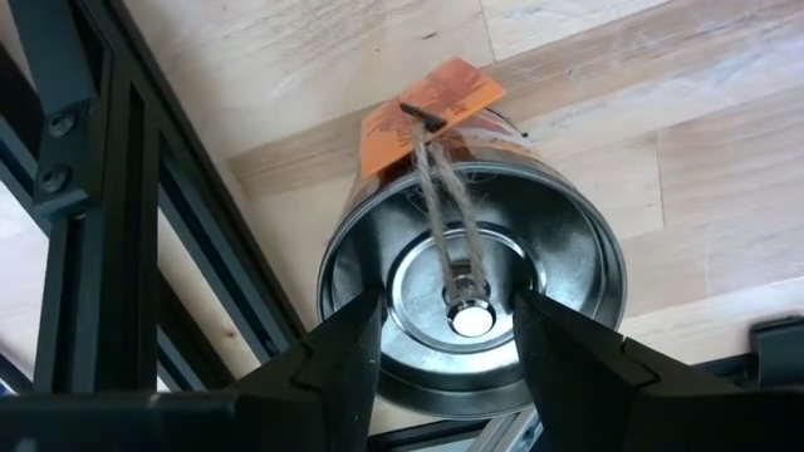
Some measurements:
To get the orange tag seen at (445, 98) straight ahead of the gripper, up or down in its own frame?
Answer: up
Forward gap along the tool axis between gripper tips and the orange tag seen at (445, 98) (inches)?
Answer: approximately 1.1 inches
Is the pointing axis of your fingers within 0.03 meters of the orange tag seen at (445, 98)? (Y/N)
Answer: N
